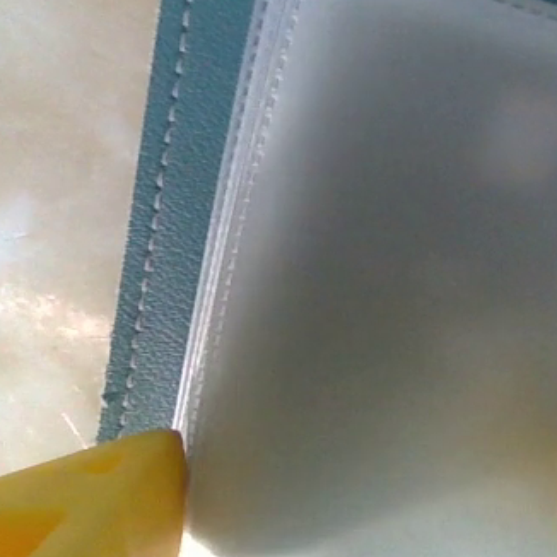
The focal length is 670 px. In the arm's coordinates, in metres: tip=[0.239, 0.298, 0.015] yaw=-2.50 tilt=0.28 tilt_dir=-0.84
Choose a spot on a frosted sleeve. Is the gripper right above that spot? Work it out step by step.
Frosted sleeve: pixel (445, 257)
Where the gripper would land: (379, 464)
Error right in the image ≈ 0.008 m
Error up in the image ≈ 0.030 m
Image right, in the arm's axes = (cos(yaw), sin(yaw)) = (cos(-2.50), sin(-2.50)) = (-0.801, -0.598)
Image up, in the arm's axes = (-sin(yaw), cos(yaw)) = (0.598, -0.801)
Move = error right × image right + error up × image up = 0.008 × (-0.801, -0.598) + 0.030 × (0.598, -0.801) = (0.012, -0.029) m
New position = tip + move = (0.239, 0.298) + (0.012, -0.029) = (0.251, 0.269) m
Length of the move = √(0.012² + (-0.029)²) = 0.031 m
Lined up (within 0.02 m)? 0.031 ≥ 0.02, so no
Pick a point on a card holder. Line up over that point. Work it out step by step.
Card holder: pixel (171, 137)
Where the gripper would land: (379, 464)
Error right in the image ≈ -0.027 m
Error up in the image ≈ 0.045 m
Image right, in the arm's axes = (cos(yaw), sin(yaw)) = (cos(-2.50), sin(-2.50)) = (-0.801, -0.598)
Image up, in the arm's axes = (-sin(yaw), cos(yaw)) = (0.598, -0.801)
Move = error right × image right + error up × image up = -0.027 × (-0.801, -0.598) + 0.045 × (0.598, -0.801) = (0.049, -0.020) m
New position = tip + move = (0.239, 0.298) + (0.049, -0.020) = (0.288, 0.278) m
Length of the move = √(0.049² + (-0.020)²) = 0.053 m
Lined up before moving (within 0.02 m)? 0.053 ≥ 0.02, so no
